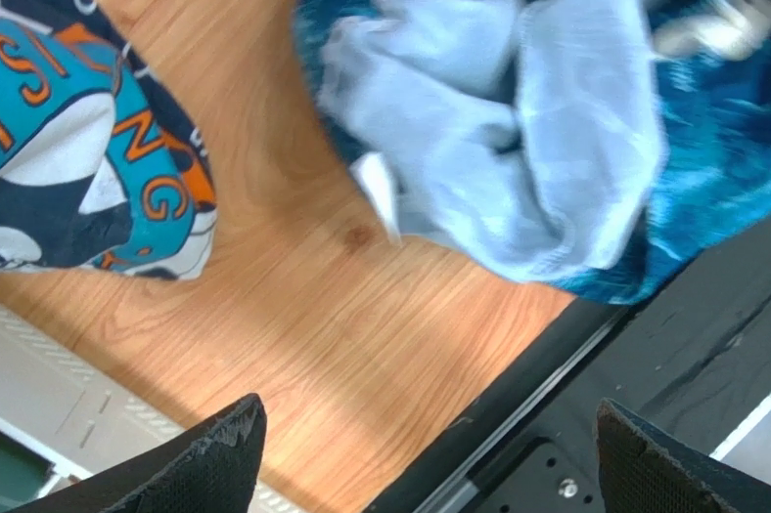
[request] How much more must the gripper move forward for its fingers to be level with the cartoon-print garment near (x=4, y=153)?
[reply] Approximately 6.6 cm.
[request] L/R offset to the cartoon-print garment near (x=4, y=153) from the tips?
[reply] 11.7 cm to the left.
